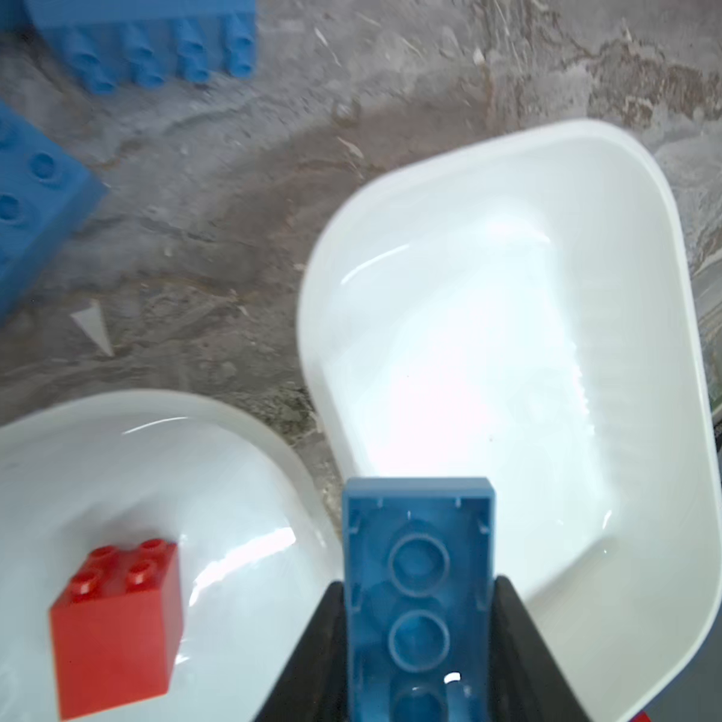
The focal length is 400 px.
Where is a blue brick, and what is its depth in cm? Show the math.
Position in the image: (417, 531)
Edge pixels: (345, 599), (492, 599)
Size in pixels = 492 - 345 = 147 px
True size ~ 3.0 cm
Depth = focal length * true size / size in pixels = 400 * 3.0 / 147 = 8.2 cm
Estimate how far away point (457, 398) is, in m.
0.21
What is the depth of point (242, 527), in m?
0.18
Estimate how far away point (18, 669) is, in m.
0.15
